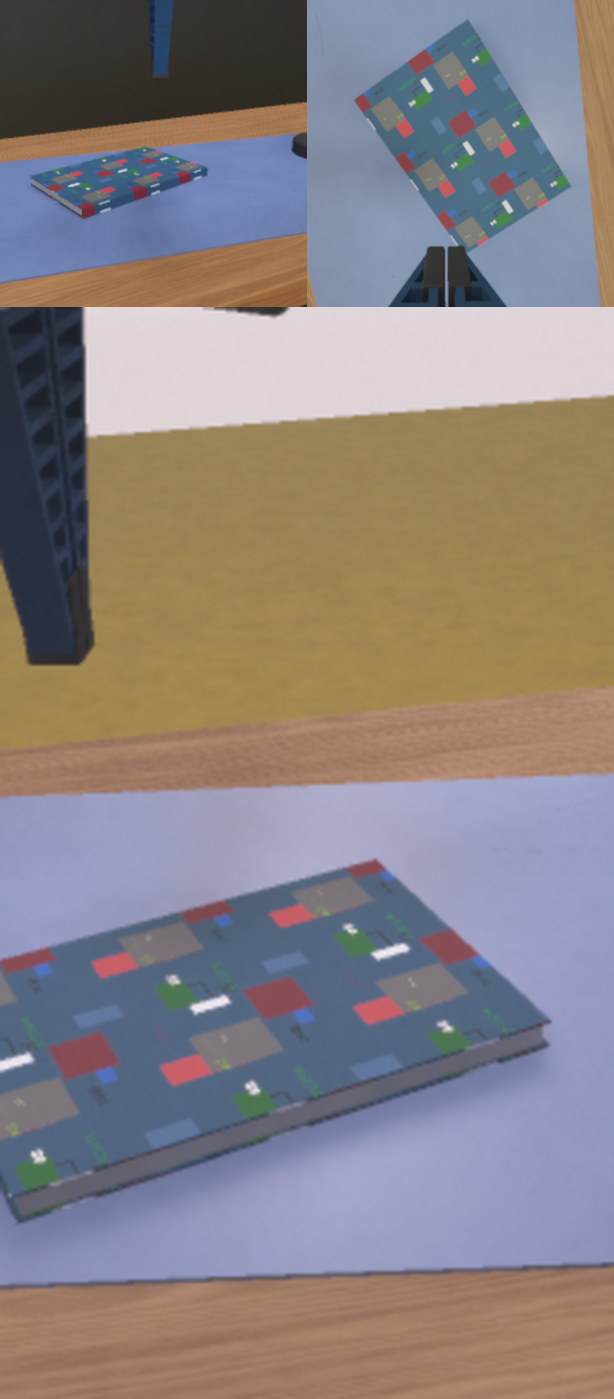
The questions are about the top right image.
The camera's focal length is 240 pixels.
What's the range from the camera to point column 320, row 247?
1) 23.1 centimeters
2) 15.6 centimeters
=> 1) 23.1 centimeters
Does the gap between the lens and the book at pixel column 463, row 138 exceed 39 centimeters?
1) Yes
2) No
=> 2) No
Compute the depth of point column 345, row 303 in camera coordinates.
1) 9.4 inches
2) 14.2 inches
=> 1) 9.4 inches
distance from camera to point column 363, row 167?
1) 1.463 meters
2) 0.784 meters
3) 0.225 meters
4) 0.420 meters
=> 3) 0.225 meters
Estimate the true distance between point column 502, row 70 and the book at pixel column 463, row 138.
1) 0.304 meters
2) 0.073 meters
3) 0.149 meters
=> 2) 0.073 meters
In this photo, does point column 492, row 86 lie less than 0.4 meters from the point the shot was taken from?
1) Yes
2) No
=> 1) Yes
